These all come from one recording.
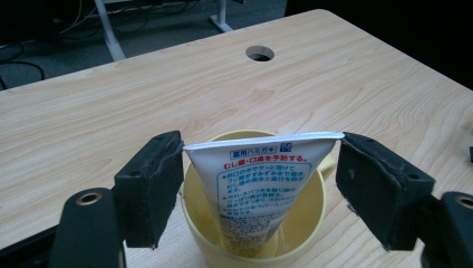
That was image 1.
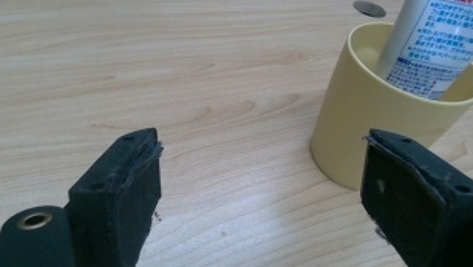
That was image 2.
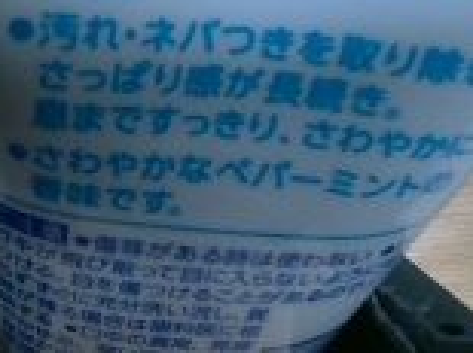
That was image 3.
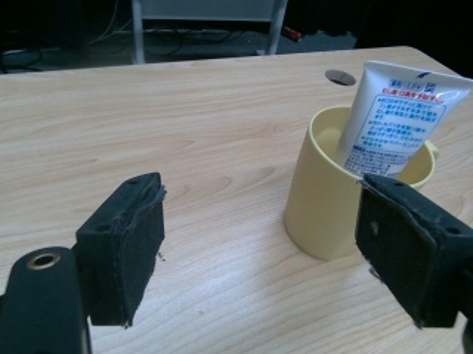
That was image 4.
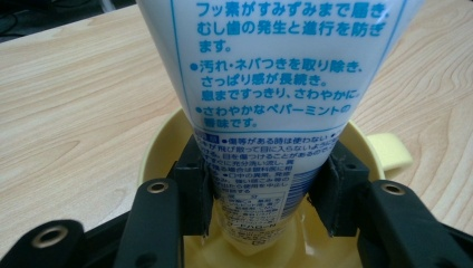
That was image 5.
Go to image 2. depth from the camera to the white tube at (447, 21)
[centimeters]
17.7
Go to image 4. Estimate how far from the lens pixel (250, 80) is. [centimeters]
45.5
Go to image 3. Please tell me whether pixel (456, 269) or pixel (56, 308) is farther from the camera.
pixel (456, 269)
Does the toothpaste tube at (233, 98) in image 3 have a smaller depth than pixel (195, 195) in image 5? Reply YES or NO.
YES
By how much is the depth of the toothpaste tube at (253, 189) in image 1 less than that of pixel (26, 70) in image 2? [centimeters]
20.1
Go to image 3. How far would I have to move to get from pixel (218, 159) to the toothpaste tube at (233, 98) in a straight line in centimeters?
0.5
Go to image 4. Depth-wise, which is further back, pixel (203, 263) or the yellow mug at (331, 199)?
pixel (203, 263)
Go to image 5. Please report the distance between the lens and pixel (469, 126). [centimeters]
22.3
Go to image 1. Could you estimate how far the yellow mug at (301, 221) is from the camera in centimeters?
16.1
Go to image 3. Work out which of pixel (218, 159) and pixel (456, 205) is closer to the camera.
pixel (218, 159)
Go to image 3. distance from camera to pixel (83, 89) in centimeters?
4.7
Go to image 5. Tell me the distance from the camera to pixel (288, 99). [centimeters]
5.5
